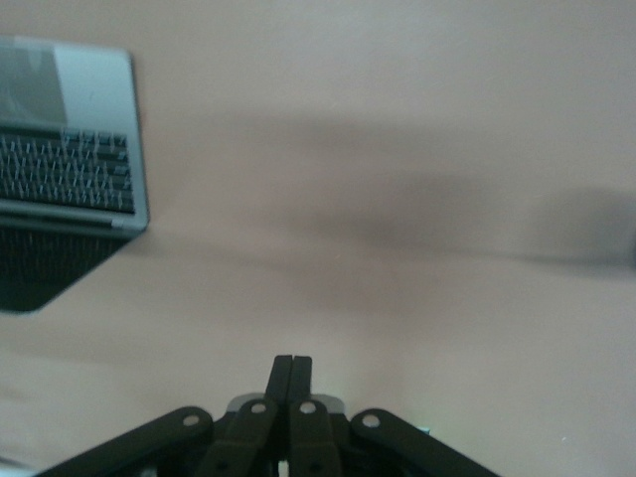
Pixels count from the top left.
distance from camera to the spot at 331,114 - 438 mm
the laptop z-depth - 480 mm
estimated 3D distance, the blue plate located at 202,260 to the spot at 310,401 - not in view
farther from lens, the spot at 268,404 or the spot at 95,123 - the spot at 95,123
